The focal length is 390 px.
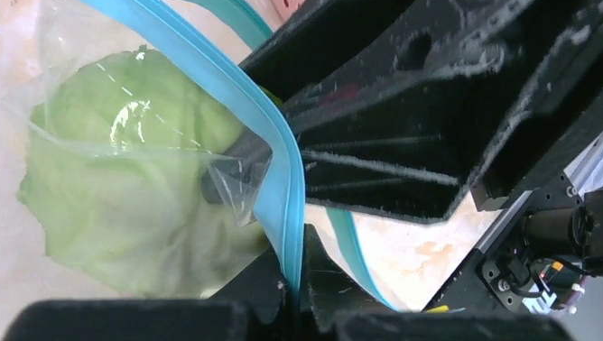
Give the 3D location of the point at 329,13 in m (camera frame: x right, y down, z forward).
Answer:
(0.008, -0.048, 0.121)

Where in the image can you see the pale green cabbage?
(124,174)

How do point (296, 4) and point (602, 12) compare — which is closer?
point (602, 12)

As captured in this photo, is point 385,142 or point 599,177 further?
point 599,177

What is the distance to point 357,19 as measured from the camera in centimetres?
12.4

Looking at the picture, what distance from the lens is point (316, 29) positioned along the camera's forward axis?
0.411ft

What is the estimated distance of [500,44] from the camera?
0.242ft

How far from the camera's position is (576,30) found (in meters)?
0.065

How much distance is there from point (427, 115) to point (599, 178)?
0.604 metres

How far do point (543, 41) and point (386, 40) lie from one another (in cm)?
3.1

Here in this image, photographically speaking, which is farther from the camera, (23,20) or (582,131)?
(23,20)

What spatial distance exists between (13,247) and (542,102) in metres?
0.329

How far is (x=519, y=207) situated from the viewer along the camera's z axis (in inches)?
18.79

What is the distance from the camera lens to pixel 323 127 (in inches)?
3.87

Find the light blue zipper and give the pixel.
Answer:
(277,174)

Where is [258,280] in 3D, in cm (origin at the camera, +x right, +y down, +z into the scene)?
(-1.0, 2.5, 8.9)

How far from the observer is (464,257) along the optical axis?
440 millimetres

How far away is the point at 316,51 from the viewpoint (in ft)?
0.435

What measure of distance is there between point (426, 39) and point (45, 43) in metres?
0.324
